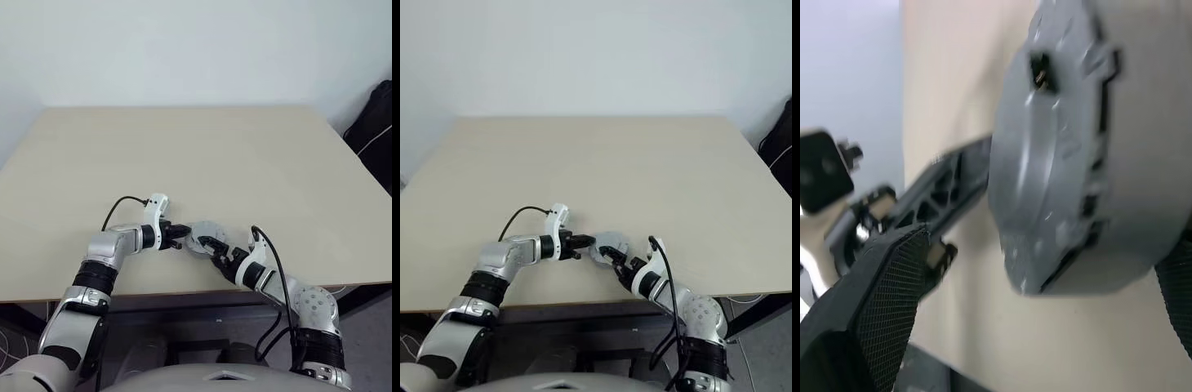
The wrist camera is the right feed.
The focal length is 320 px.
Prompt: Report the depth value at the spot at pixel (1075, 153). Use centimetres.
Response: 6.7 centimetres.

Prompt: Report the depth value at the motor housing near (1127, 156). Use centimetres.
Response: 6.4 centimetres.

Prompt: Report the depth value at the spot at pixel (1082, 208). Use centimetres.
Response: 6.6 centimetres.

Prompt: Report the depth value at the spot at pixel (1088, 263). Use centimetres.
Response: 7.7 centimetres.

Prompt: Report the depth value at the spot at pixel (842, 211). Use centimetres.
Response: 16.1 centimetres.

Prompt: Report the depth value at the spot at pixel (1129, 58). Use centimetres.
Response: 6.3 centimetres.

